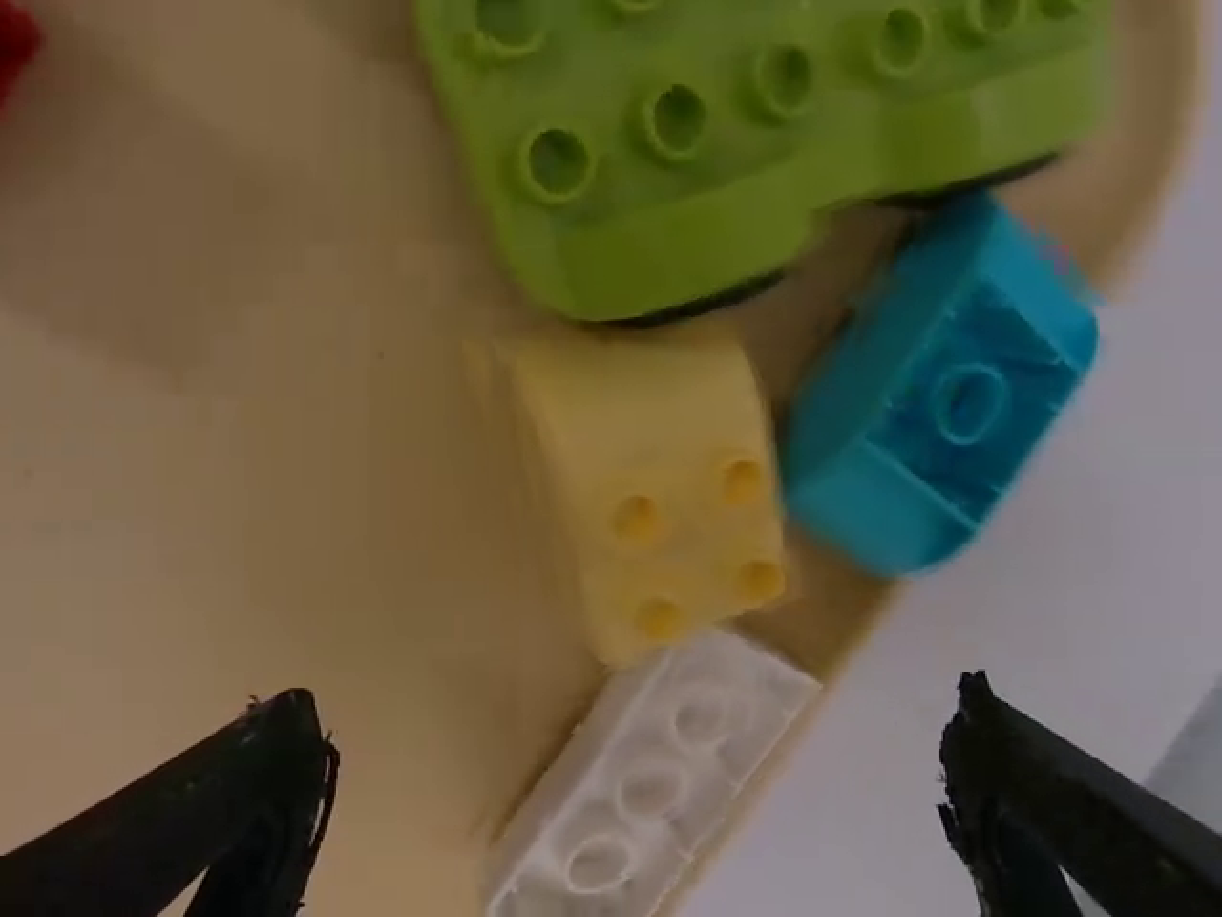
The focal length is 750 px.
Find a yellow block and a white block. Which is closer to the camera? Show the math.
Yellow block: pixel (671, 505), depth ≈ 10.5 cm
White block: pixel (657, 776), depth ≈ 13.0 cm
Compare the depths: 10.5 < 13.0
Closer: yellow block
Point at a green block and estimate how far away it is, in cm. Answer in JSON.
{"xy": [650, 153], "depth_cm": 9.0}
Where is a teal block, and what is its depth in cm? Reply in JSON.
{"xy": [944, 383], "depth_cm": 11.5}
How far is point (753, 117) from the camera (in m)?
0.093
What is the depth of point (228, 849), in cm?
7.8
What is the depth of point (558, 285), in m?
0.092
